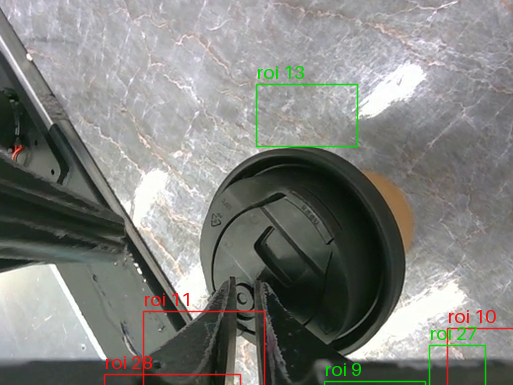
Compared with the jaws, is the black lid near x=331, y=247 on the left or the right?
Pretty sure it's right.
